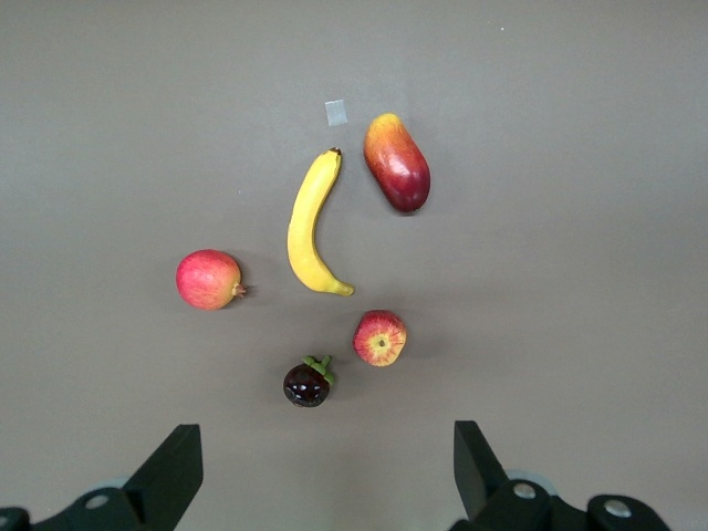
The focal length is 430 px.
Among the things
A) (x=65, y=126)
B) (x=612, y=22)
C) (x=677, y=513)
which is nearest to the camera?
(x=612, y=22)

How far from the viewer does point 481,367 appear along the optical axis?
0.598 meters

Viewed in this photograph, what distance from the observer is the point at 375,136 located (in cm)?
50.7

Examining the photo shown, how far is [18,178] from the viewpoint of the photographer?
567 mm

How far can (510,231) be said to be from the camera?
0.565 m

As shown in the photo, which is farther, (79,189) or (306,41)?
(79,189)

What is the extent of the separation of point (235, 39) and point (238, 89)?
0.194 ft

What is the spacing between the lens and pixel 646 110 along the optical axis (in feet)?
1.756

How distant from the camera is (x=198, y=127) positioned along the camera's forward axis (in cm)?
55.1

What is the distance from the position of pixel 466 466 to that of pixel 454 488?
0.571m

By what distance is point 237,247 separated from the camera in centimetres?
57.7

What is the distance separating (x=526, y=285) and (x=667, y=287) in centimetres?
19.0

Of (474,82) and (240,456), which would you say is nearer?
(474,82)

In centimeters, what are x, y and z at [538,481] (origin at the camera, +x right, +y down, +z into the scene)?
(26.6, 31.1, 62.5)

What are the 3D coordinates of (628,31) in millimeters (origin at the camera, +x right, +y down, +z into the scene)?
(332, -292, 520)

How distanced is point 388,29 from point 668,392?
2.034ft

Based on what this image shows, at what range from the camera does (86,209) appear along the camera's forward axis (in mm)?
572
